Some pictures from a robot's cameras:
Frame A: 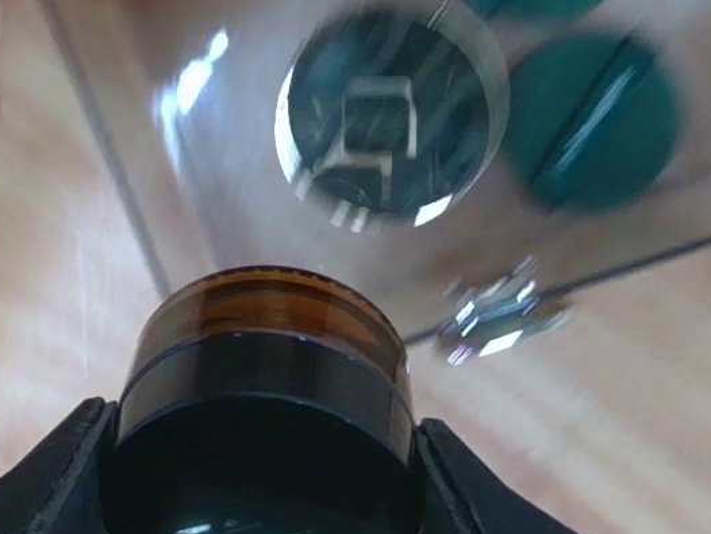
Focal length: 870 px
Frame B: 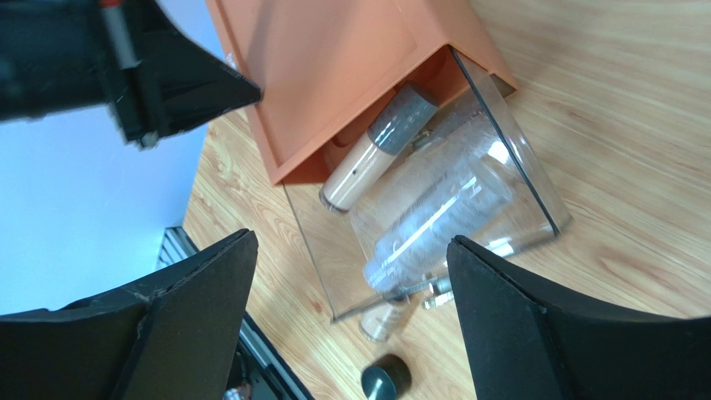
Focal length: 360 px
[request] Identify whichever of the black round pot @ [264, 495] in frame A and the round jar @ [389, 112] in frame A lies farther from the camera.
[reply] The round jar
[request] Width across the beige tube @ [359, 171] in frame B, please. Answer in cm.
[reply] 2.9 centimeters
